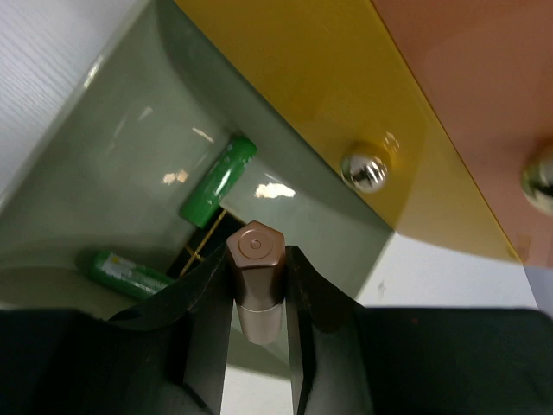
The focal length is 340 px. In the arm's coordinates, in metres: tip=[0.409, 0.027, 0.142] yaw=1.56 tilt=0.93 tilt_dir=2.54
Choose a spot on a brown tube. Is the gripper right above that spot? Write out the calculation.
Brown tube: at (257, 306)
Going straight down, the gripper lands at: (170, 216)
Gap right in the image ≈ -0.013 m (measured parallel to the ground, though from here the point appears right of the landing spot)
Gap up in the image ≈ -0.016 m
Image right, in the arm's axes = (cos(yaw), sin(yaw)) = (cos(1.56), sin(1.56)) = (0.011, 1.000)
Image up, in the arm's axes = (-sin(yaw), cos(yaw)) = (-1.000, 0.011)
Move = gap right × image right + gap up × image up = -0.013 × (0.011, 1.000) + (-0.016) × (-1.000, 0.011) = (0.016, -0.013) m
New position = tip + move = (0.409, 0.027) + (0.016, -0.013) = (0.425, 0.014) m
Distance to move = √(0.016² + (-0.013)²) = 0.021 m
Lined up (within 0.02 m)? 0.021 ≥ 0.02, so no
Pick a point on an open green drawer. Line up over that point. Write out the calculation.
Open green drawer: at (130, 173)
Going straight down, the gripper lands at: (170, 216)
Gap right in the image ≈ -0.023 m
Gap up in the image ≈ 0.032 m
Image right, in the arm's axes = (cos(yaw), sin(yaw)) = (cos(1.56), sin(1.56)) = (0.011, 1.000)
Image up, in the arm's axes = (-sin(yaw), cos(yaw)) = (-1.000, 0.011)
Move = gap right × image right + gap up × image up = -0.023 × (0.011, 1.000) + 0.032 × (-1.000, 0.011) = (-0.032, -0.023) m
New position = tip + move = (0.409, 0.027) + (-0.032, -0.023) = (0.377, 0.004) m
Distance to move = √((-0.032)² + (-0.023)²) = 0.039 m
Lined up before moving (within 0.02 m)? 0.039 ≥ 0.02, so no
